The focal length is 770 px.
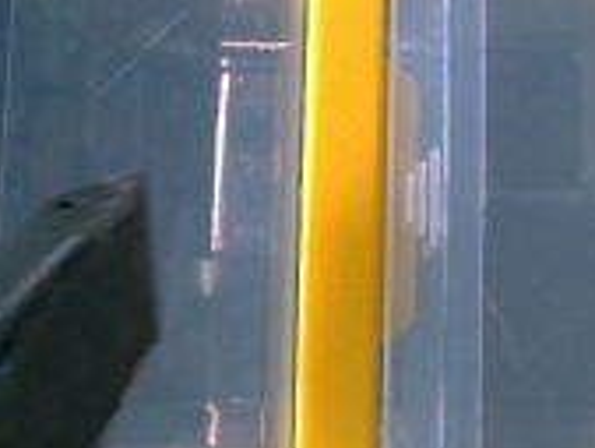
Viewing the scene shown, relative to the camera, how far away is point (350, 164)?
114mm

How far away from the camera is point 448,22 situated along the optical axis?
11.1cm

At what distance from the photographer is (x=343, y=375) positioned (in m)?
0.114

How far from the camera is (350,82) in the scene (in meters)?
0.114

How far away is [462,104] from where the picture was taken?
0.111 m

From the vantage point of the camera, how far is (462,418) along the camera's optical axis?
4.39 inches

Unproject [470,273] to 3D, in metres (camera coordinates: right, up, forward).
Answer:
(0.026, -0.007, 0.111)

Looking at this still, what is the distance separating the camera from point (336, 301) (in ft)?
0.373

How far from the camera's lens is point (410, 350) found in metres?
0.113

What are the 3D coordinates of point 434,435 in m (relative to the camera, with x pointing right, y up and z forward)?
(0.020, -0.031, 0.112)

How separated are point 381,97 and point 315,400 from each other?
4.5 centimetres

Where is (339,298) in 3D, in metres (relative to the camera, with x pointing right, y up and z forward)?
(0.007, -0.011, 0.114)

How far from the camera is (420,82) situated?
0.368ft
